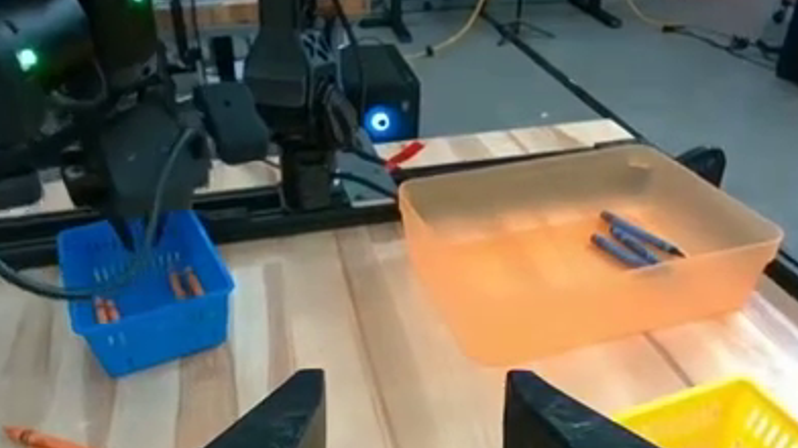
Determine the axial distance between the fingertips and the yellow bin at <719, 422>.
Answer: 242 millimetres.
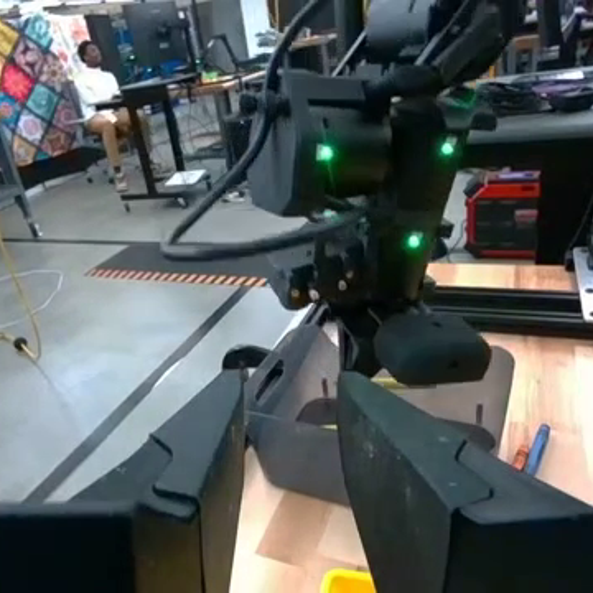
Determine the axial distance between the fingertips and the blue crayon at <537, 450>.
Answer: 262 millimetres.
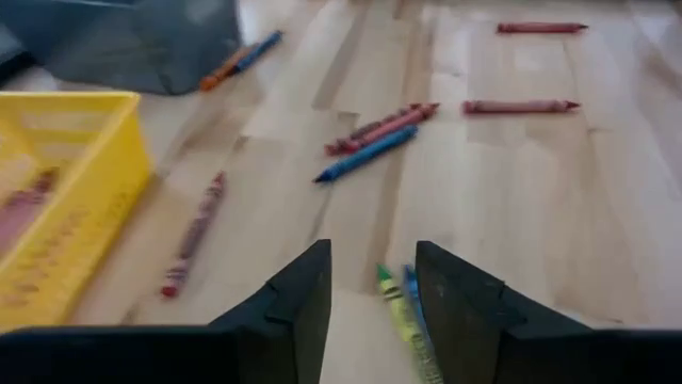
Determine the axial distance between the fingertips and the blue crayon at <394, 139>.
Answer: 158 millimetres.
